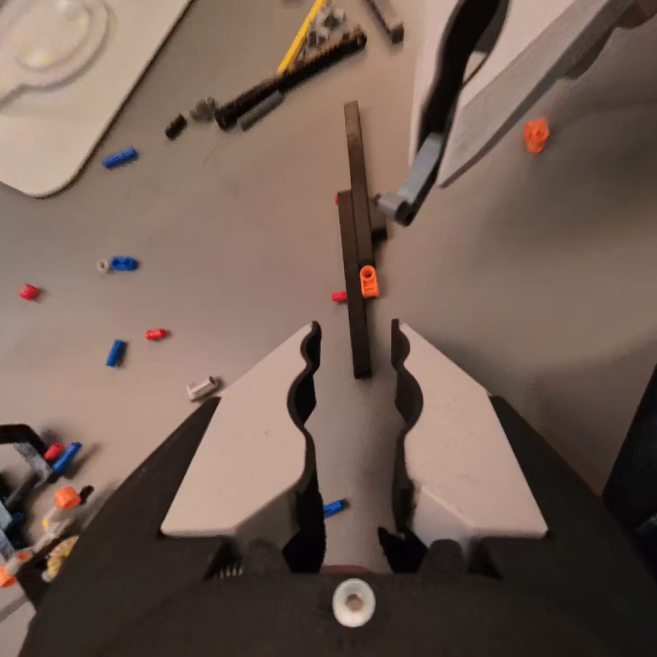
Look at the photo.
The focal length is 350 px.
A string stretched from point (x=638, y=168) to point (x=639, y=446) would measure 13 centimetres.
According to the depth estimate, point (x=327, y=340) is 18 centimetres from the camera.
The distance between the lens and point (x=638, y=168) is 16 centimetres.
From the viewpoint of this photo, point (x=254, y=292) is 20 centimetres away.
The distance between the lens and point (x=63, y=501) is 17 centimetres.
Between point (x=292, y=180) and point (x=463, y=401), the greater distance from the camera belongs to point (x=292, y=180).
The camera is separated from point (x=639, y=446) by 15 centimetres.
